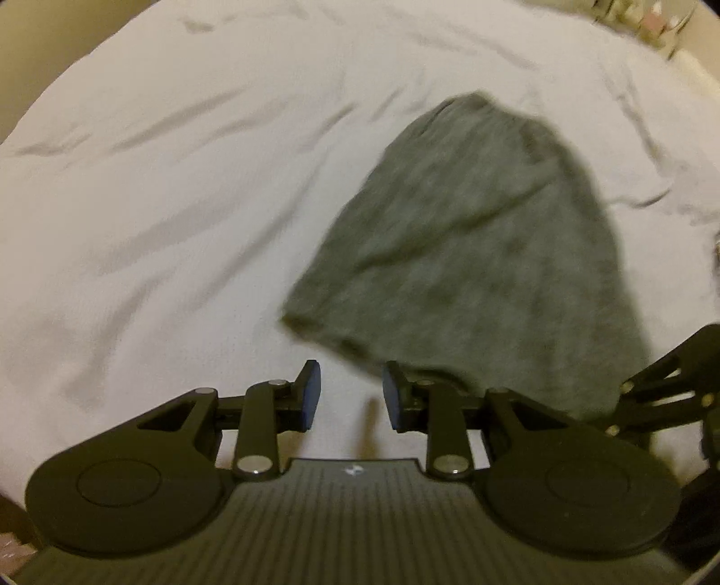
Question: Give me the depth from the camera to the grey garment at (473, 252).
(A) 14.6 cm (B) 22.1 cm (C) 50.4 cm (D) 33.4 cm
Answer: B

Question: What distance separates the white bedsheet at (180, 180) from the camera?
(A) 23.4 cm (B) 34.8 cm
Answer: A

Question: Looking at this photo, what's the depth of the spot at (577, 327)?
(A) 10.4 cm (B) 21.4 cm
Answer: B

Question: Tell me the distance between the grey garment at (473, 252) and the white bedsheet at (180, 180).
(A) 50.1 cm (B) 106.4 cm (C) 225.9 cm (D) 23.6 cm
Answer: D

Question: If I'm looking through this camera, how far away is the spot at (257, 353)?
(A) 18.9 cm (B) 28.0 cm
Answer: A

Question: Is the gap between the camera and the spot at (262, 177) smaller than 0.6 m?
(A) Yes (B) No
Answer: A

